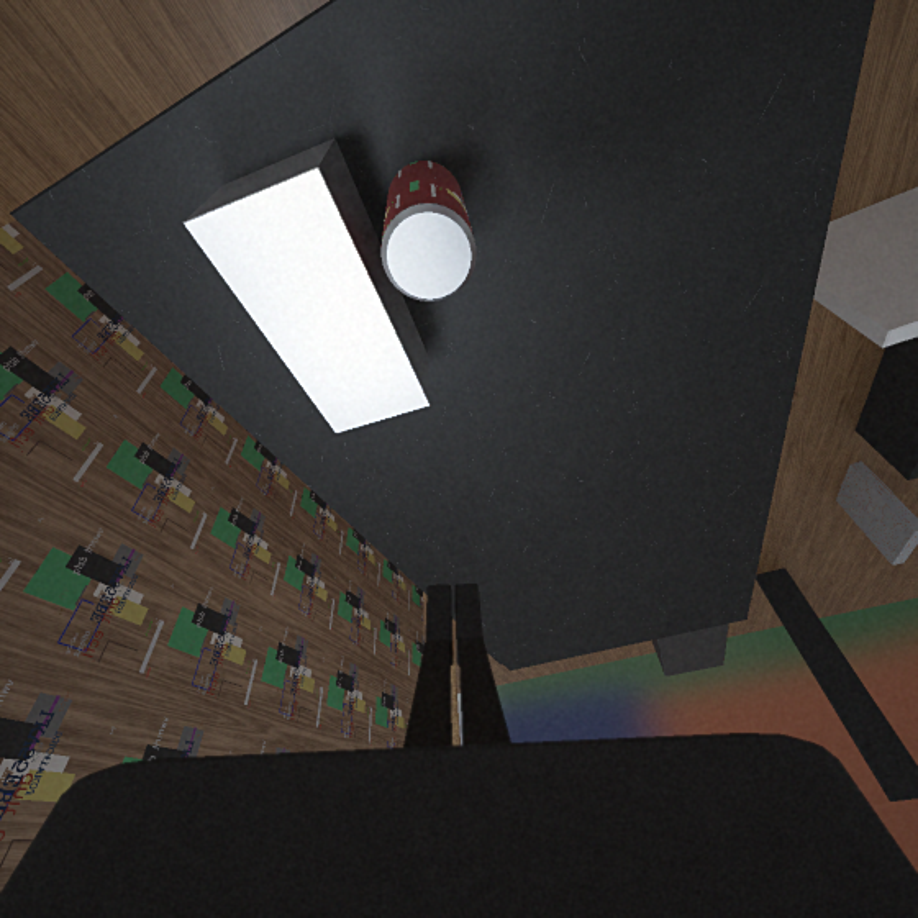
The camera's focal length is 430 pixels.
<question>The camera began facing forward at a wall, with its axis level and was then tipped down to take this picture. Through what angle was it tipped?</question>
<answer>44°</answer>
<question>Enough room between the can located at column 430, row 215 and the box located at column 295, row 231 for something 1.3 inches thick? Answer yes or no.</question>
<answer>no</answer>
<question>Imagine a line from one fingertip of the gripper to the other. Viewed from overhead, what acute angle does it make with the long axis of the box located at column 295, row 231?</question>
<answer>73°</answer>
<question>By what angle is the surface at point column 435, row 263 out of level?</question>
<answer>0°</answer>
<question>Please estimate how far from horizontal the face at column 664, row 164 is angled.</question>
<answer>0°</answer>
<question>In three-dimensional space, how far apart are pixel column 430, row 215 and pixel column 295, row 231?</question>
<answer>4.0 inches</answer>
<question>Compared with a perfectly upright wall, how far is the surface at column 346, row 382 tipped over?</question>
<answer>90°</answer>
